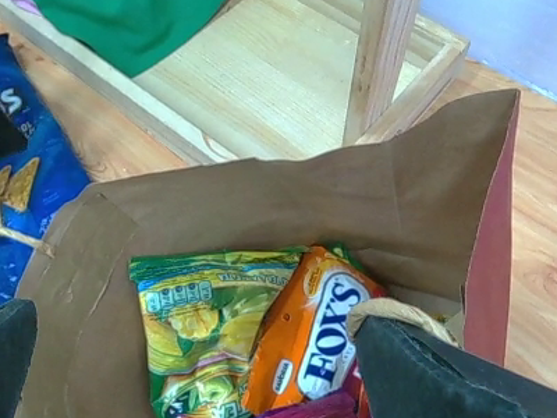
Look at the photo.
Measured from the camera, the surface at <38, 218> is 46.8 cm away.
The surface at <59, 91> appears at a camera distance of 57.3 cm.
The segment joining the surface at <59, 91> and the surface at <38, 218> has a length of 17.3 cm.
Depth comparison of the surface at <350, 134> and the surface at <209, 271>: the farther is the surface at <350, 134>.
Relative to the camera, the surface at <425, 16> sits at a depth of 53.2 cm.
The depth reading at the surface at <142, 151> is 53.8 cm.
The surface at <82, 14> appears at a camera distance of 53.2 cm.
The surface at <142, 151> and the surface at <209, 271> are 24.3 cm apart.
